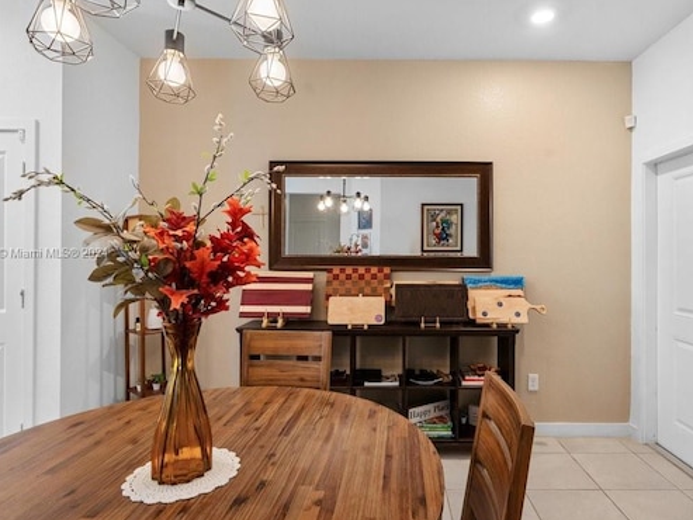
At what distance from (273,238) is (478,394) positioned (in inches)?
73.6

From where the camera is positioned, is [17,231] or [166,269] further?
[17,231]

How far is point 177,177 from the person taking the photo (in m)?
3.31

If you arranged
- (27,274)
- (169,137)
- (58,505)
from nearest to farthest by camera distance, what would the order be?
(58,505) < (27,274) < (169,137)

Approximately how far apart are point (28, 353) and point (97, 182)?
1.13 metres

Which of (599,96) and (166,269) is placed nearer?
(166,269)

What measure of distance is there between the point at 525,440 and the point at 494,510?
0.25m

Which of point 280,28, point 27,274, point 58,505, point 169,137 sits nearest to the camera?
point 58,505

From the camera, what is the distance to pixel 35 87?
2.70 metres

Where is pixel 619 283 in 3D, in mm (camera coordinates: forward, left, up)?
(3034, -2012, -171)

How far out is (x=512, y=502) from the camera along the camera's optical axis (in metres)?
0.83

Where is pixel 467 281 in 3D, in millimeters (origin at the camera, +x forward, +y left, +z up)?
(3046, -876, -156)

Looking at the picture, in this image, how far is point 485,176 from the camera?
310 centimetres

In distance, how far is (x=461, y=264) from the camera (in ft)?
10.2

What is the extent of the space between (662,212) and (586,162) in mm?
614

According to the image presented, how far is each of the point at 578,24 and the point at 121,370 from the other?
388cm

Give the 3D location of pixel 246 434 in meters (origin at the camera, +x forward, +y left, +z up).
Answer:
(1.36, 0.30, -0.53)

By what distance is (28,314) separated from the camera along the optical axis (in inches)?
106

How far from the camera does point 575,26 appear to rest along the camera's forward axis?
2.59m

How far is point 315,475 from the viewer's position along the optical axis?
108 cm

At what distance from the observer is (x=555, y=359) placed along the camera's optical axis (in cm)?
308

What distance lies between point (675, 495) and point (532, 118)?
8.29ft

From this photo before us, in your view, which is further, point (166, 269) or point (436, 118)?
point (436, 118)
